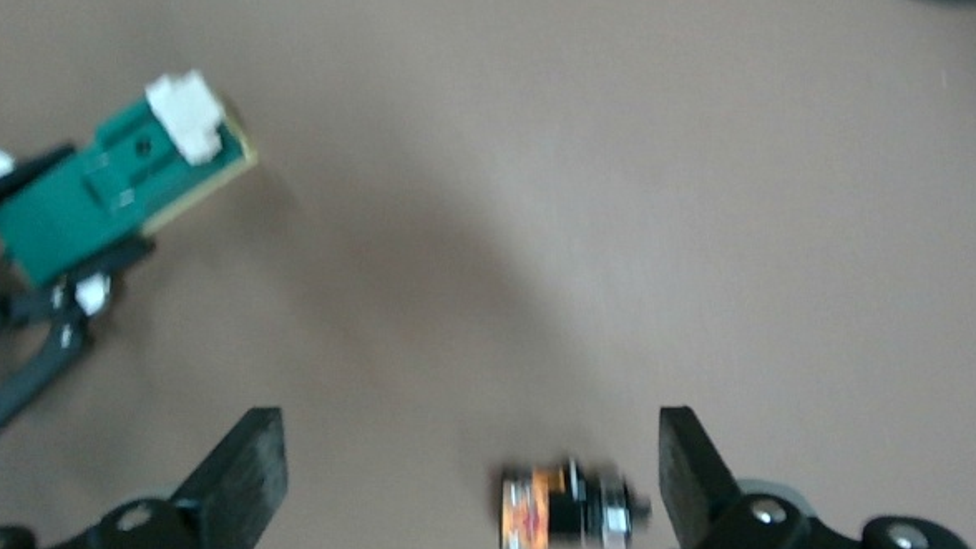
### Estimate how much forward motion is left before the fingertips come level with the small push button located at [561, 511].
140 millimeters

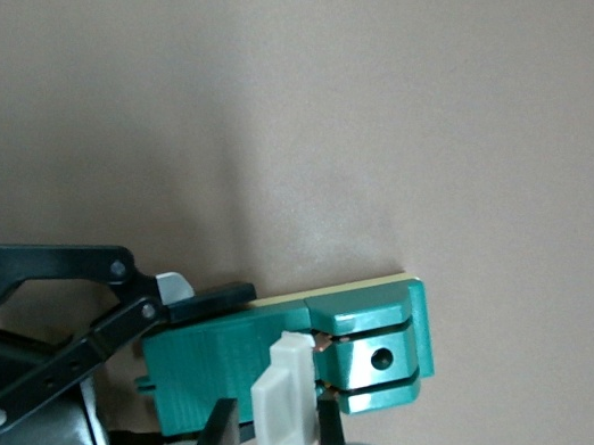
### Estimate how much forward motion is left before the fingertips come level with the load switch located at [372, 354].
9 millimeters

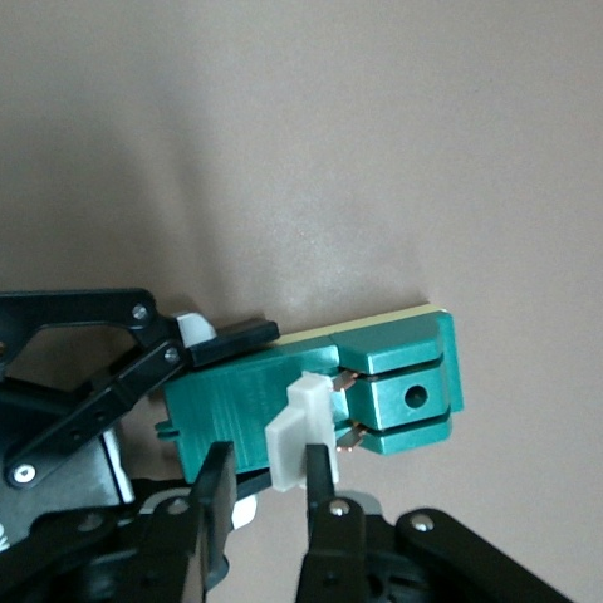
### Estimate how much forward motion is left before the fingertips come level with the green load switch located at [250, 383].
25 millimeters

